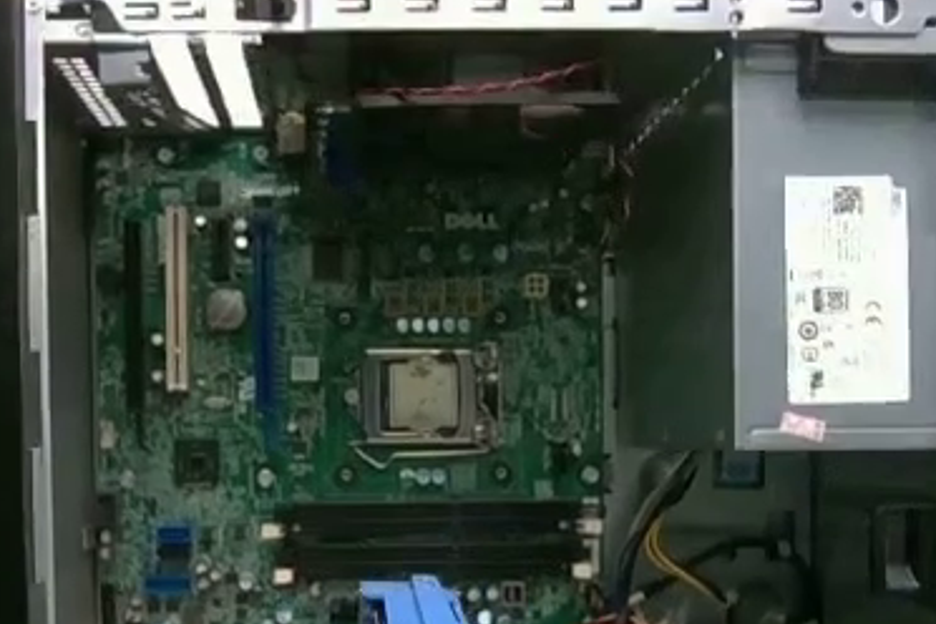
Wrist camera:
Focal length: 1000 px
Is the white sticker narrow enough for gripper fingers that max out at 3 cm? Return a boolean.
false
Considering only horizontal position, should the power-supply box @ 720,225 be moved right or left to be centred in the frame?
left
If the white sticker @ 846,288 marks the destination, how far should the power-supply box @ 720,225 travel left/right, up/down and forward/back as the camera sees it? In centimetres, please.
right 3.9 cm, down 2.4 cm, back 1.2 cm
